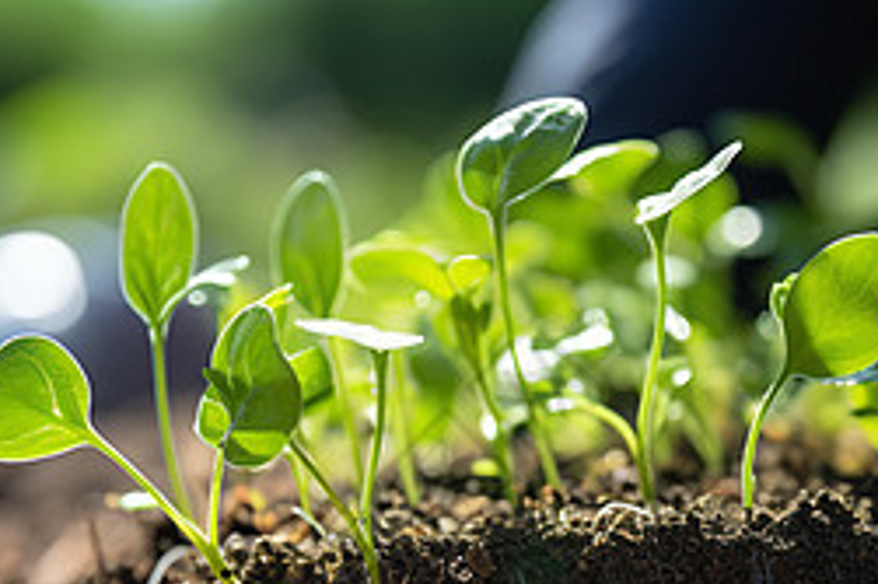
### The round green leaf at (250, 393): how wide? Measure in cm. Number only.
1.3

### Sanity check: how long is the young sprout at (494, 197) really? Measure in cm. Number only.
5.2

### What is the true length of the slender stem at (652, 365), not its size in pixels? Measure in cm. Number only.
4.3

